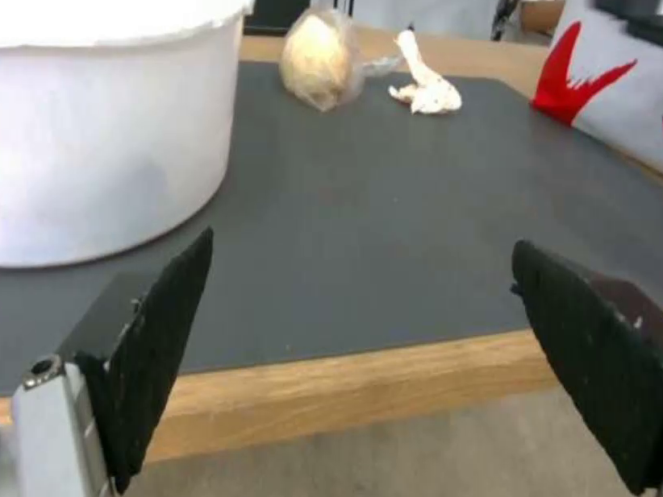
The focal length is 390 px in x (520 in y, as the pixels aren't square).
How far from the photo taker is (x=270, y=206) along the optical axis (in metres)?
0.26

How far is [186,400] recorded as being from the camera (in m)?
0.15

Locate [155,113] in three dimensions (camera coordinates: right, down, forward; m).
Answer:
(-0.078, -0.045, 0.174)

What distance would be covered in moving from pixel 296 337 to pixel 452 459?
3.411 ft

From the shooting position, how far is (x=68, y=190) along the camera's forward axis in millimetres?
164

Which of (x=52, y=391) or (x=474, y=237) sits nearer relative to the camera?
(x=52, y=391)

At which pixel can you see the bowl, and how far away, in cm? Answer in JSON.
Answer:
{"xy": [81, 115], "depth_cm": 15.2}

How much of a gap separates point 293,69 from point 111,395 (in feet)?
1.21

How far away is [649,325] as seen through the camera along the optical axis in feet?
0.28

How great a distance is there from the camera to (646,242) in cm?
29.2

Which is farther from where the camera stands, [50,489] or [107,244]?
[107,244]

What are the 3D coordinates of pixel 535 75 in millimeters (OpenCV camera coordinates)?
(348, -222, 671)

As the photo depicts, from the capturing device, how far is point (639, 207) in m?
0.34

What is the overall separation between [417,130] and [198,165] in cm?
24.8

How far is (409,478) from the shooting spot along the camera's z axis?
3.374ft

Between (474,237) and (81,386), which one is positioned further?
(474,237)

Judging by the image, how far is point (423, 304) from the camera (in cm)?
21.4

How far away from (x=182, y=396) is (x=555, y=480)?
1222 mm
